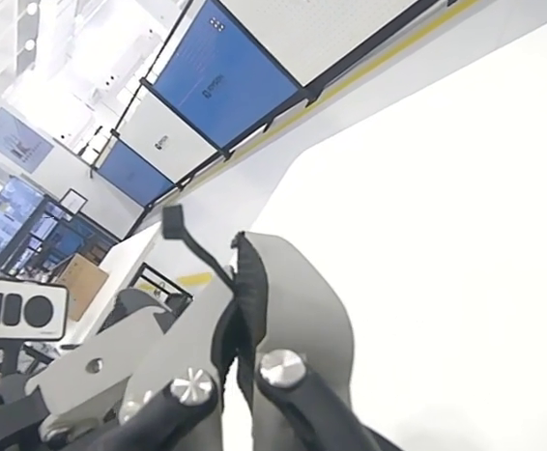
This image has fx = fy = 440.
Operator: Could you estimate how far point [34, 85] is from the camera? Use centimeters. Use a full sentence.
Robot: Measured from the camera, point [34, 85] is 548.3 centimeters away.
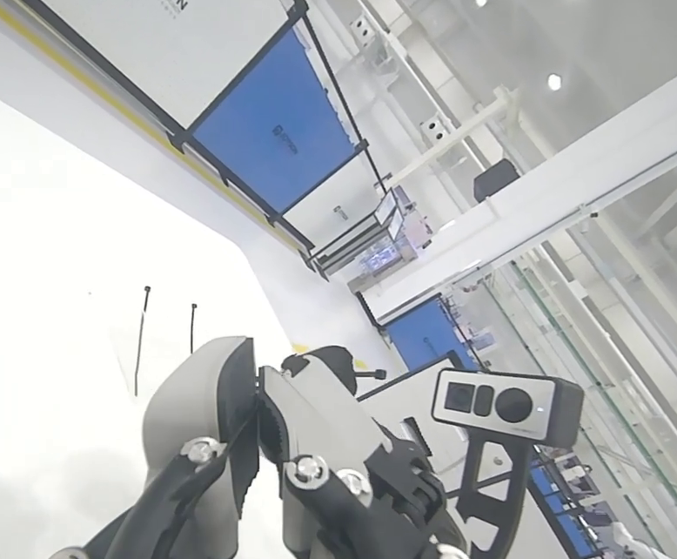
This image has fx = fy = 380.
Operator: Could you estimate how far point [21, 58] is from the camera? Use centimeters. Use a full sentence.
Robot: Measured from the camera, point [21, 58] is 145.9 centimeters away.
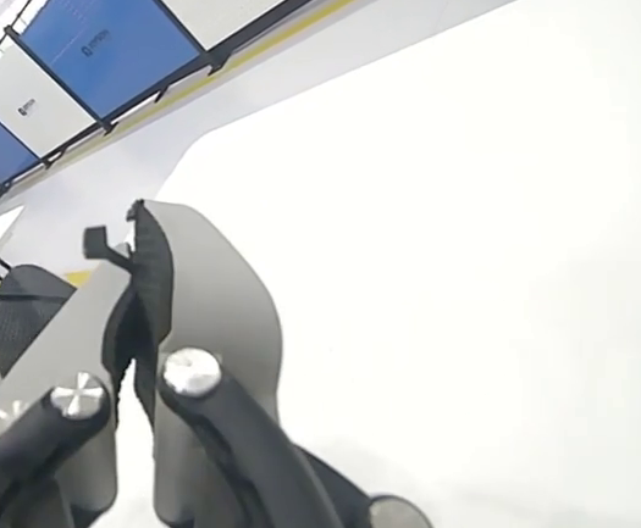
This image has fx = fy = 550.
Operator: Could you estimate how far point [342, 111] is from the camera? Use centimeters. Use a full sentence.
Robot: Measured from the camera, point [342, 111] is 52.0 centimeters away.
